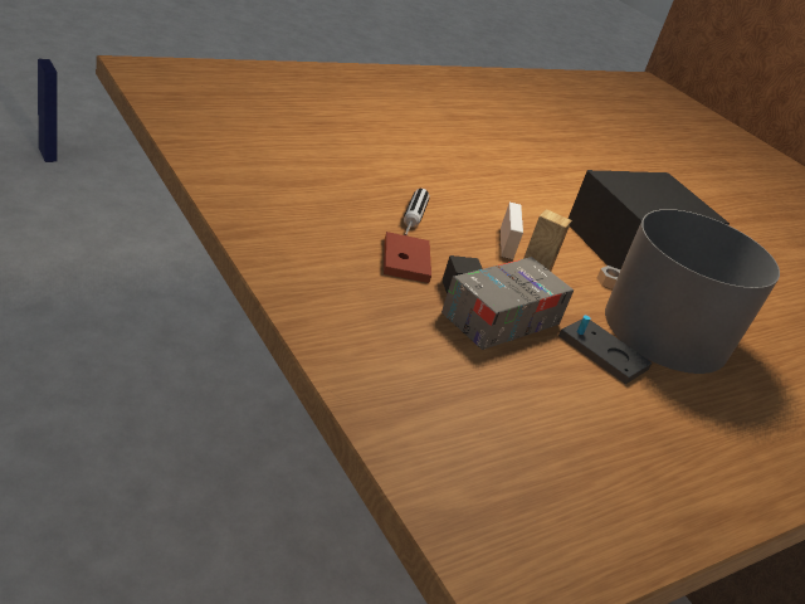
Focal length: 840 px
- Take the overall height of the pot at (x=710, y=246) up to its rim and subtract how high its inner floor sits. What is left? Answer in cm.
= 10.4
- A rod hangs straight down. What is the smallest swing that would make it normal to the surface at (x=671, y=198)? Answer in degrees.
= 0
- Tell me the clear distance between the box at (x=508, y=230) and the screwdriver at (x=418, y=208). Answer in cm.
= 9.1
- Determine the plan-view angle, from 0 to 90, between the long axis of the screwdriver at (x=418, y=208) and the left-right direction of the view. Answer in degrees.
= 79
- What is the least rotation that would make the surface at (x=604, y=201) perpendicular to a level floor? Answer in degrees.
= 0
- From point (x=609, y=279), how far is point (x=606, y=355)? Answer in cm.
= 15.0
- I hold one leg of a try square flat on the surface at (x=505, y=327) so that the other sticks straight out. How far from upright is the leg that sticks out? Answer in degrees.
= 90
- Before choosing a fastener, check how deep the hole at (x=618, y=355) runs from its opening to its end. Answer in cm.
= 0.3
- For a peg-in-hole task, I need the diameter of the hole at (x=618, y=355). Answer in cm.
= 2.3
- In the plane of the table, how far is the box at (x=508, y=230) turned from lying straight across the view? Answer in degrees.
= 85
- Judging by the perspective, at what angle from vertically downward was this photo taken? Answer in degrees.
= 56
